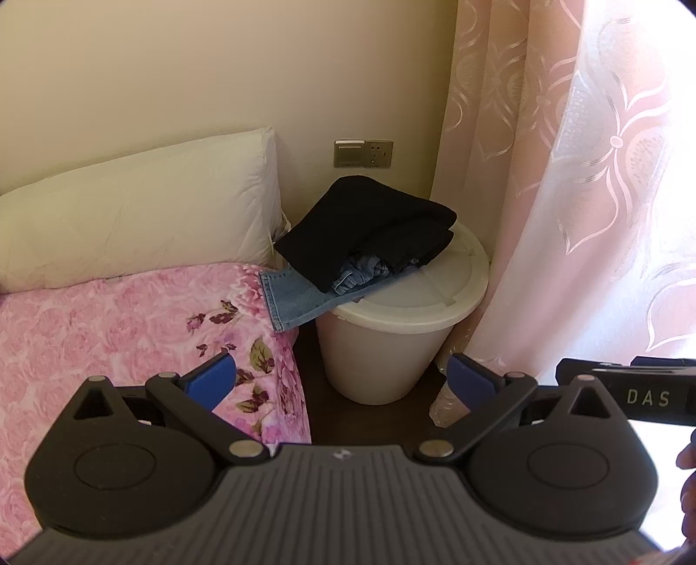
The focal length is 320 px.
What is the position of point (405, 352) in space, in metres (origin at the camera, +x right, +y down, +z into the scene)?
(0.148, 0.179, 0.719)

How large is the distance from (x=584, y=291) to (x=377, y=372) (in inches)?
21.61

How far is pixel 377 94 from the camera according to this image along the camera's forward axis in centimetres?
76.2

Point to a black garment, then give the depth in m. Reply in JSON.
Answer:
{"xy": [370, 222], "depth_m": 0.646}

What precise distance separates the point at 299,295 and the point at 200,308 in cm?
21.8

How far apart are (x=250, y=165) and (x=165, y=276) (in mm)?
337

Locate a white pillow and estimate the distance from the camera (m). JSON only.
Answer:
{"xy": [139, 209], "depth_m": 0.643}

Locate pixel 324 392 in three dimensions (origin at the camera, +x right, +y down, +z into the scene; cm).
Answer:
(-5.6, 39.7, 103.4)

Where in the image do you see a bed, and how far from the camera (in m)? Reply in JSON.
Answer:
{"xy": [109, 330], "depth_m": 0.544}

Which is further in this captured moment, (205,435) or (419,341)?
(419,341)

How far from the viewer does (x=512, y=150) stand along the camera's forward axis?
0.594m

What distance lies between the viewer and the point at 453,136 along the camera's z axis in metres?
0.768

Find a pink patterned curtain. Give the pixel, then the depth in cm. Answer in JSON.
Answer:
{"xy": [566, 196], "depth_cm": 36.5}

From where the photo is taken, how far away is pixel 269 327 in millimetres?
624

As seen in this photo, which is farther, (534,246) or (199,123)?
(199,123)

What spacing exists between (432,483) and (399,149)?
943mm

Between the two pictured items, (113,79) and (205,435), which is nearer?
(205,435)

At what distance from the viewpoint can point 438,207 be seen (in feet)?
2.278

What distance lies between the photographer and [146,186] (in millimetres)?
637

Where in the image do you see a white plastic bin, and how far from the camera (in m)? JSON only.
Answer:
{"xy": [418, 296], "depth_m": 0.669}

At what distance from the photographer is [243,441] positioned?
0.201 feet

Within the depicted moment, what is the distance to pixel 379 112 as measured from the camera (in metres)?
0.799
